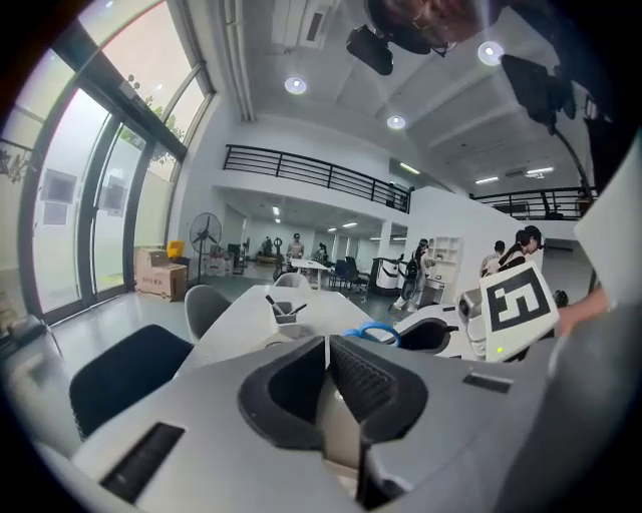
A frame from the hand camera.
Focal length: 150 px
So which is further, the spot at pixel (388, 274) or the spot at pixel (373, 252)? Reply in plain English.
The spot at pixel (373, 252) sits farther back.
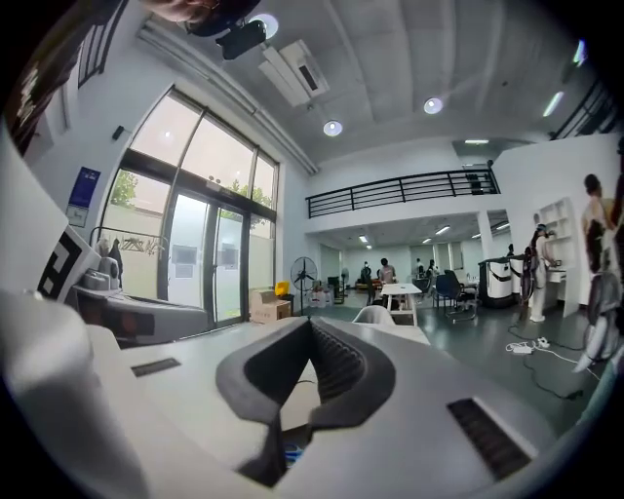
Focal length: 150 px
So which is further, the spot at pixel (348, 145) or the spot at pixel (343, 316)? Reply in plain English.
The spot at pixel (348, 145) sits farther back.
